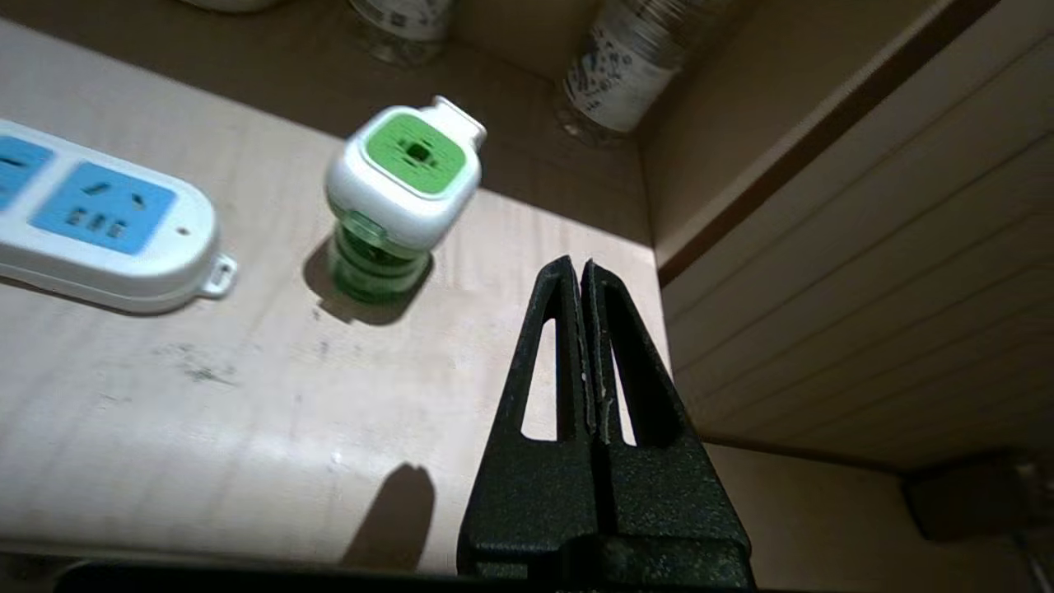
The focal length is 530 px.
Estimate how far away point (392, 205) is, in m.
0.203
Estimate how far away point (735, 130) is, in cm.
33.0
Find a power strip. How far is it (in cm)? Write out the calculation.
Position in the image: (108, 225)
Opposite edges: (84, 299), (129, 162)
Size in pixels = √((129 - 84)² + (299 - 162)²) = 144 px
Actual size ≈ 5.9 cm
Distance from the camera = focal length × actual size / size in pixels = 530 × 5.9 / 144 = 21.7 cm
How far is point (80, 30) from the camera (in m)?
0.276
